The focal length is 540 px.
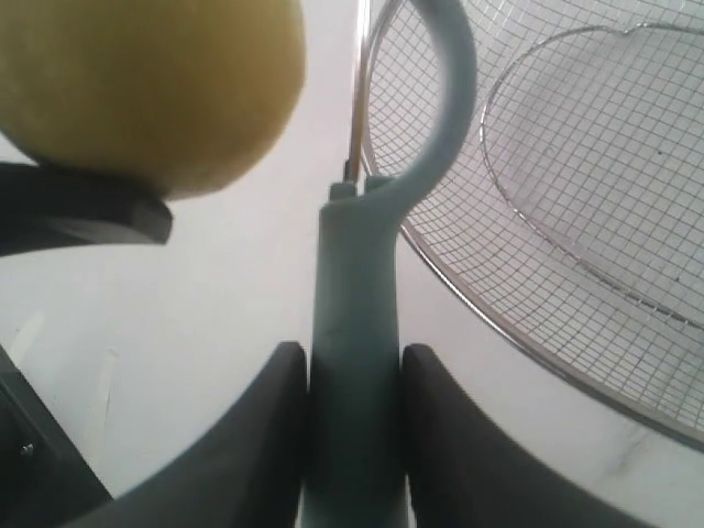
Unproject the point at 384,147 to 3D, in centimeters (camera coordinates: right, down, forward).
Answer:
(1.9, -5.2, 30.2)

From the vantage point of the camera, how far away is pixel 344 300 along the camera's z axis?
0.107 meters

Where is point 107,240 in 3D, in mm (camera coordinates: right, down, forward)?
(-47, 0, 104)

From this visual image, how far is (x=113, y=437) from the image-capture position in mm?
399

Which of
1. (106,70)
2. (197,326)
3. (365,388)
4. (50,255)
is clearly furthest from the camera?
(50,255)

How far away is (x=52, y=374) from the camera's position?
0.447 metres

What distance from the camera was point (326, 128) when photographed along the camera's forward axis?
1.212 ft

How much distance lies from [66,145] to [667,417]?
20.4 cm

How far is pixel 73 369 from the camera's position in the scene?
436 mm

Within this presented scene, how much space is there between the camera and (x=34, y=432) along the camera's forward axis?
16.77 inches

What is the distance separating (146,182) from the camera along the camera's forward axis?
3.68 inches

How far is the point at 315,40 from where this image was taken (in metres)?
0.390

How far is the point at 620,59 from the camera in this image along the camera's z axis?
281mm

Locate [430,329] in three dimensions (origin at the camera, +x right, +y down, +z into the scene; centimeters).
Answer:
(4.5, 5.0, 30.5)

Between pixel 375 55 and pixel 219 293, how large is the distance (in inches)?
7.78

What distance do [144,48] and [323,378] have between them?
6.4 centimetres

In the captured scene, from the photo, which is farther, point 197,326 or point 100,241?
point 197,326

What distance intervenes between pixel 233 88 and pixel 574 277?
0.748 feet

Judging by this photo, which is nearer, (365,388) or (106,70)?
(106,70)

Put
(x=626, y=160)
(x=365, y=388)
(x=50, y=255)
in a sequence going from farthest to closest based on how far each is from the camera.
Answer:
(x=50, y=255) → (x=626, y=160) → (x=365, y=388)

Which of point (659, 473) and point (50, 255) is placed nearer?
point (659, 473)

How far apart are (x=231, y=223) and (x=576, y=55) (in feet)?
0.805

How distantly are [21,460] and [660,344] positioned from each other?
1.458ft
